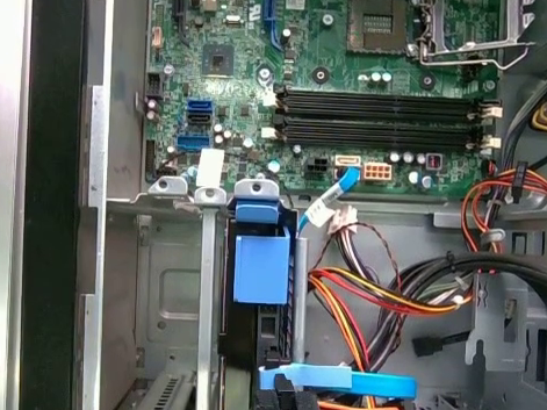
Prompt: Is the disk at pixel [263, 270] out past 0.079 m from the camera? Format: JSON
Response: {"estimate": true}

Prompt: Depth reading at the motherboard at pixel [373, 57] (m)? Format: JSON
Response: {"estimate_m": 0.328}

Prompt: I'd like the distance from the camera to the surface at [163, 242]. Answer in m. Format: JSON
Response: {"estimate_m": 0.326}

Prompt: Estimate the distance between the camera and the surface at [488, 138]. Answer in m. Format: JSON
Response: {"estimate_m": 0.311}

Prompt: From the camera, how far is the surface at [225, 155] (m)? Format: JSON
Response: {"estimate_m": 0.317}

